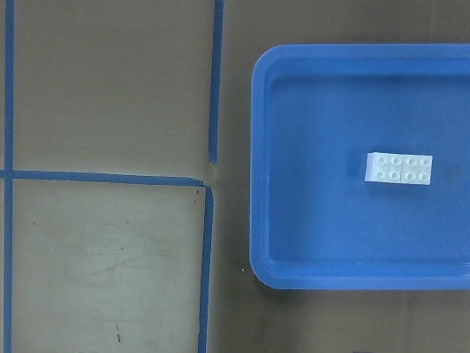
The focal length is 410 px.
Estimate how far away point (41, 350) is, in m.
0.508
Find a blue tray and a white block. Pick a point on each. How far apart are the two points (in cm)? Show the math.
Blue tray: pixel (331, 103), depth ≈ 46.8 cm
White block: pixel (384, 167), depth ≈ 45.3 cm
Offset in the image plane ≈ 9.2 cm
Depth offset = 46.8 − 45.3 = 1.5 cm
Straight-line distance = √(offset in the image plane² + depth offset²) = √(9.2² + 1.5²) = 9.3 cm
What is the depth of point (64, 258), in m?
0.496
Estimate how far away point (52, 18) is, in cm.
46.9
